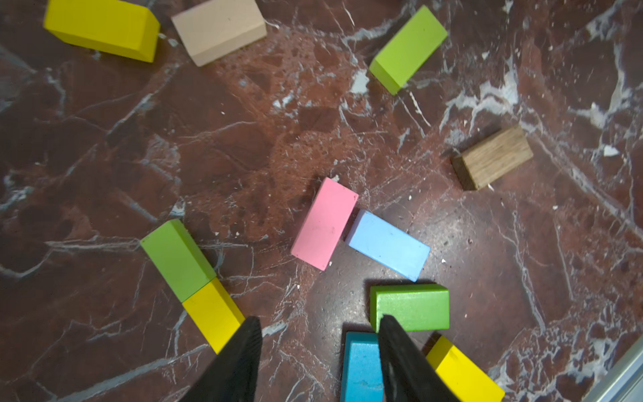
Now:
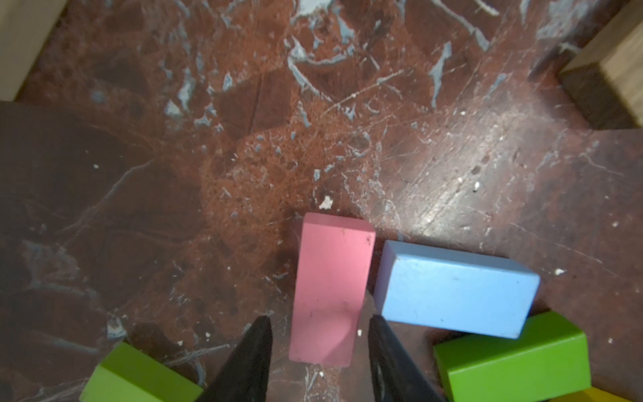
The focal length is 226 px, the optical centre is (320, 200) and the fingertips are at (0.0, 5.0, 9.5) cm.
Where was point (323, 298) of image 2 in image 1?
[322, 221]
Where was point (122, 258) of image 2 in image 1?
[209, 166]
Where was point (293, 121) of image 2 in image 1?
[332, 133]
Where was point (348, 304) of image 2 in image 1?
[334, 229]
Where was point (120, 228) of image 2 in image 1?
[218, 149]
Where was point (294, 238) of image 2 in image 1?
[312, 191]
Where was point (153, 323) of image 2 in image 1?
[206, 213]
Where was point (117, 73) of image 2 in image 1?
[257, 78]
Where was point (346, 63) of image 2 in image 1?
[364, 118]
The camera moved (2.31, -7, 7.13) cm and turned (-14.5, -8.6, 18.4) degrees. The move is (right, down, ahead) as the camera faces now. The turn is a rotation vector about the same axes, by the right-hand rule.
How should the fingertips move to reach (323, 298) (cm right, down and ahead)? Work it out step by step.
Same point in image 1: (322, 221)
Lens distortion: small
Corrected for the turn = (322, 221) rotated by (14.5, 8.6, -18.4) degrees = (353, 157)
Parallax in y = 157 - 298 = -141 px
Pixels from centre = 157 - 200 = -43 px
Depth = (focal length · move down - pixels from centre · move ahead) / parallax = (226 · (-7) - (-43) · 7.13) / (-141) = (-1582 - (-306.59)) / (-141) = -1275.41 / (-141) = 9.0 cm
Right of the camera ≈ 0.1 cm
Down from the camera ≈ 3.7 cm
From the fingertips = (right, down, depth) - fingertips = (0.1, 3.7, 9.0) - (0.0, 5.0, 9.5) = (0.1, -1.3, -0.5) cm
Would the fingertips close on that exact spot? maybe
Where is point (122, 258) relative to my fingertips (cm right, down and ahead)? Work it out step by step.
Same point in image 1: (209, 166)
Lens distortion: small
Corrected for the turn = (209, 166) rotated by (14.5, 8.6, -18.4) degrees = (230, 141)
Parallax in y = 141 - 258 = -117 px
Pixels from centre = 141 - 200 = -59 px
Depth = (focal length · move down - pixels from centre · move ahead) / parallax = (226 · (-7) - (-59) · 7.13) / (-117) = (-1582 - (-420.67)) / (-117) = -1161.33 / (-117) = 9.9 cm
Right of the camera = (x - centre x) · depth / focal length = (122 - 320) · 9.9 / 226 = -8.7 cm
Down from the camera = (y - centre y) · depth / focal length = (258 - 200) · 9.9 / 226 = 2.5 cm
From the fingertips = (right, down, depth) - fingertips = (-8.7, 2.5, 9.9) - (0.0, 5.0, 9.5) = (-8.7, -2.5, 0.4) cm
Would the fingertips close on that exact spot? no
